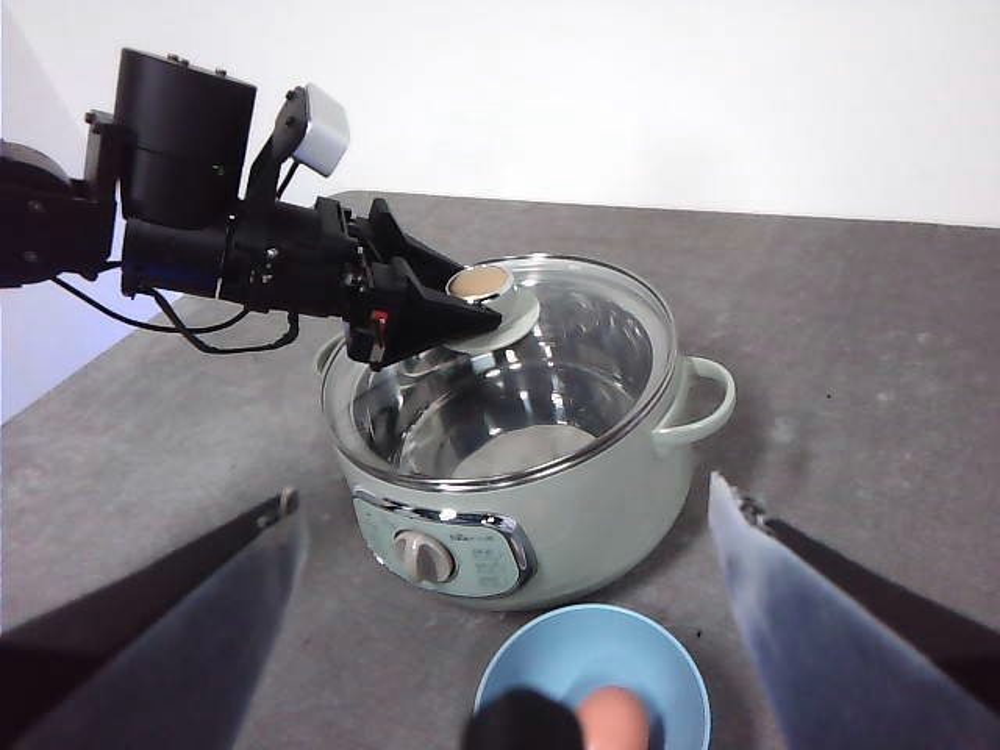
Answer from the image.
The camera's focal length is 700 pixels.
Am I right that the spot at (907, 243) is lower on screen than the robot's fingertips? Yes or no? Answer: No.
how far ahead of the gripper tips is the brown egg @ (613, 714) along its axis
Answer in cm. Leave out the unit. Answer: 16.3
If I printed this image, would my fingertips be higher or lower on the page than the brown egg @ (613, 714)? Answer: Higher.
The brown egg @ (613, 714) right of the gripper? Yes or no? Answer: Yes.
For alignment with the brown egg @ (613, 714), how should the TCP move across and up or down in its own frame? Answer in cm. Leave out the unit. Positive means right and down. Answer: 5.3, 22.6
